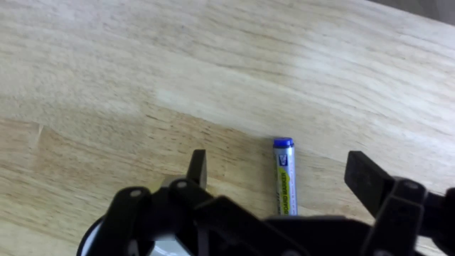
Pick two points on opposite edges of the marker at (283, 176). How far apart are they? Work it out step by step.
True size ≈ 1.7 cm
Edge pixels: (276, 177), (295, 176)
Size in pixels = √((295 - 276)² + (177 - 176)²) = 19 px
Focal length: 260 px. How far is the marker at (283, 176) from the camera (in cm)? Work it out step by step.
Depth = focal length · true size / size in pixels = 260 · 1.7 / 19 = 23.3 cm
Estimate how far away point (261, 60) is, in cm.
23.4
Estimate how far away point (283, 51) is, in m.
0.23
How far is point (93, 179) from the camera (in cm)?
25.9
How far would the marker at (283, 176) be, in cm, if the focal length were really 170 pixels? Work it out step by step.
Depth = focal length · true size / size in pixels = 170 · 1.7 / 19 = 15.2 cm
